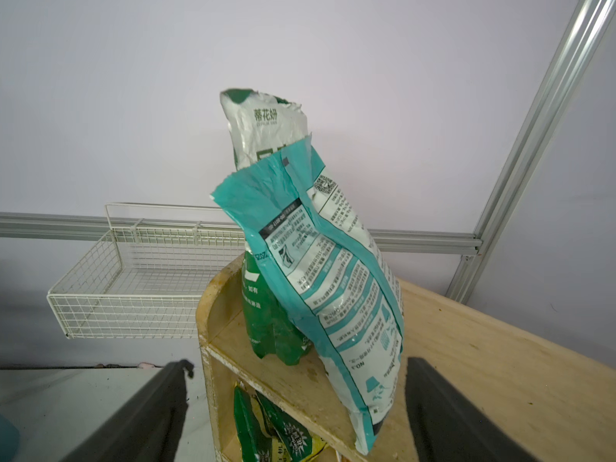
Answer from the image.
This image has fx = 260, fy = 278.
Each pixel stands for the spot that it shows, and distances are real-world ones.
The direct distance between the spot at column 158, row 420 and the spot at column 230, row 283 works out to 0.167 m.
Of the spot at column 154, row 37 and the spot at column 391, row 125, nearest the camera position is the spot at column 154, row 37.
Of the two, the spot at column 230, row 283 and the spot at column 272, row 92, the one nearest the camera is the spot at column 230, row 283.
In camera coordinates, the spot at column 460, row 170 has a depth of 0.479 m.
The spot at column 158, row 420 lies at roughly 0.077 m from the camera.
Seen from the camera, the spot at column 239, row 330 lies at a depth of 0.252 m.
